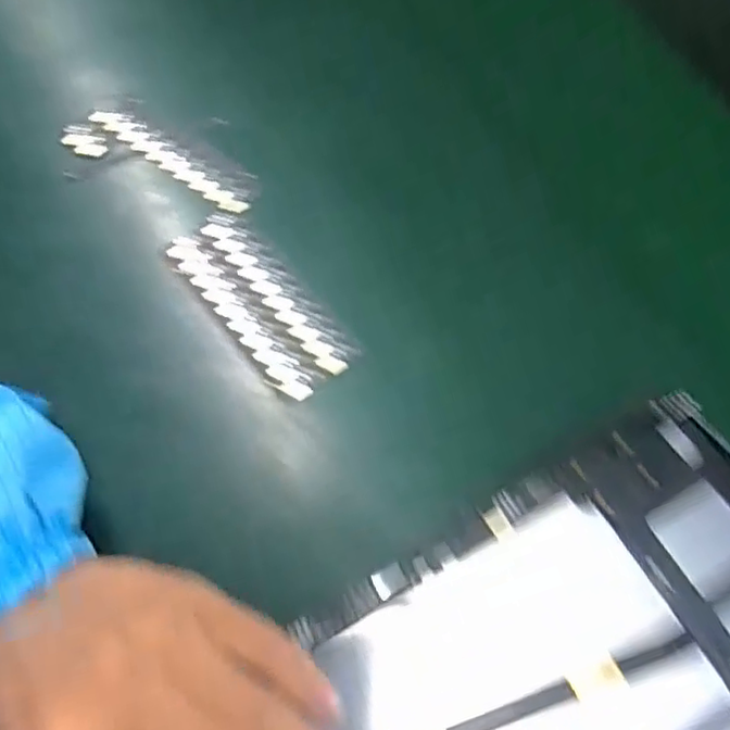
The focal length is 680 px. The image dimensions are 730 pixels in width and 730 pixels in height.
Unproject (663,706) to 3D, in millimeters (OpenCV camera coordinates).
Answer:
(103, 117, 235)

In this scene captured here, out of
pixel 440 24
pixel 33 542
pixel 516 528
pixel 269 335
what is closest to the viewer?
pixel 33 542

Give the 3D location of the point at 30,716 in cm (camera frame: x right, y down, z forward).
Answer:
(-9.3, 9.8, 19.1)

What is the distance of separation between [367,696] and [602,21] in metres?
1.350

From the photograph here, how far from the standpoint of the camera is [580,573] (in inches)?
9.97

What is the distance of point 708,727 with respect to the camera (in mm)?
232

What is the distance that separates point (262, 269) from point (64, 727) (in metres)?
0.206

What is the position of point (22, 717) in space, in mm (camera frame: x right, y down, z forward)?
(-96, 99, 191)

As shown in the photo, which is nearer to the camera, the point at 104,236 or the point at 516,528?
the point at 516,528

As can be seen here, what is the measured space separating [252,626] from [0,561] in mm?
87

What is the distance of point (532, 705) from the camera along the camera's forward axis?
237 millimetres

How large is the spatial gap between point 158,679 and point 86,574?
0.054 m

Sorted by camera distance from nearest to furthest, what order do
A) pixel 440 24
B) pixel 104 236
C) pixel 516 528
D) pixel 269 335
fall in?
pixel 516 528 < pixel 269 335 < pixel 104 236 < pixel 440 24

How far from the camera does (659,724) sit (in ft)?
0.765

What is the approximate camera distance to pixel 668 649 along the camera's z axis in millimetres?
244

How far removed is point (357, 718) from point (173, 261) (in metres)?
0.221

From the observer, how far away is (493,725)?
23.6 cm

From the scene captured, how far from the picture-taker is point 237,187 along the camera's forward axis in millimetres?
354

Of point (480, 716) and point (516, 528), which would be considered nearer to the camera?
point (480, 716)

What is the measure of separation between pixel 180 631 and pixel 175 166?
242 millimetres

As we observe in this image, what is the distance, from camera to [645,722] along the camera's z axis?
0.767 feet

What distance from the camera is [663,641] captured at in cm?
24.4

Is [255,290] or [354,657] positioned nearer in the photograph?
[354,657]
